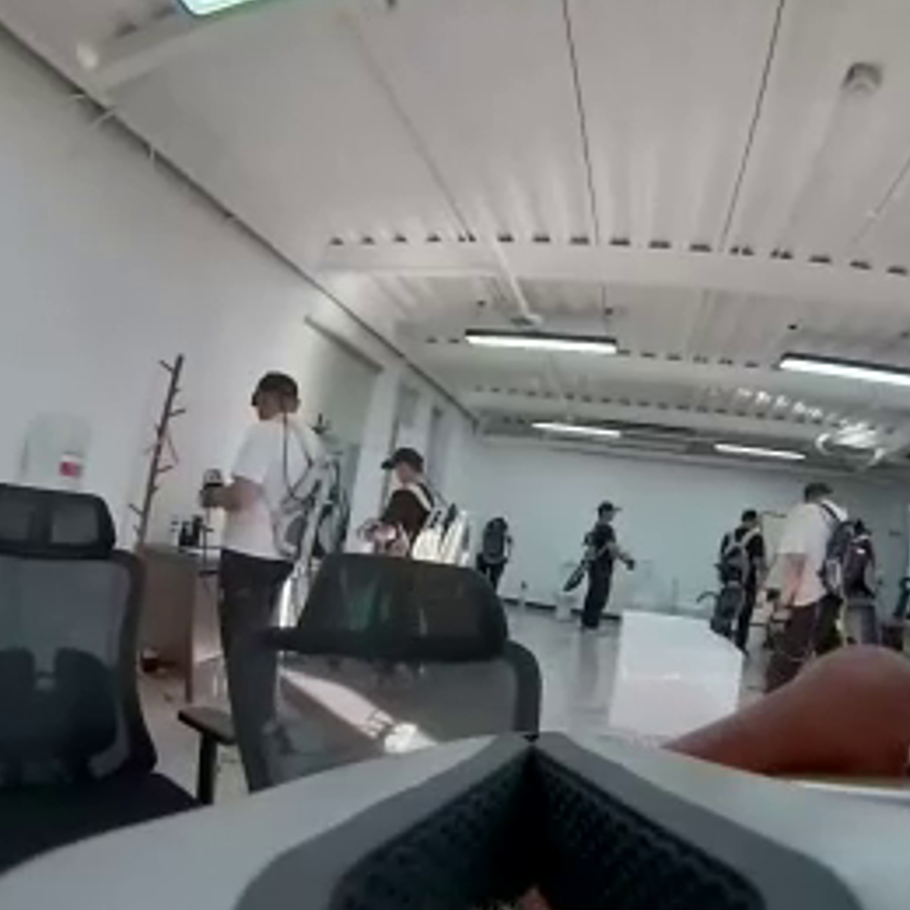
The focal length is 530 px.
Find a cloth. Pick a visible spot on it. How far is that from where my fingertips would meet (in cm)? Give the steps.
Where the fingertips would meet: at (562, 723), depth ≈ 11.0 cm
Cloth: at (281, 456), depth ≈ 215.1 cm
Ahead = object depth − fingertip depth = 215.1 − 11.0 = 204.1 cm
Right of the fingertips ≈ -105.7 cm
Down from the fingertips ≈ -15.8 cm
Total distance = √(ahead² + right² + down²) = √(204.1² + (-105.7)² + (-15.8)²) = 230.4 cm
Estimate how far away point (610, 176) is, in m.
2.44
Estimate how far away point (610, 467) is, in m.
4.96
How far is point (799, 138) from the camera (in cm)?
191.7
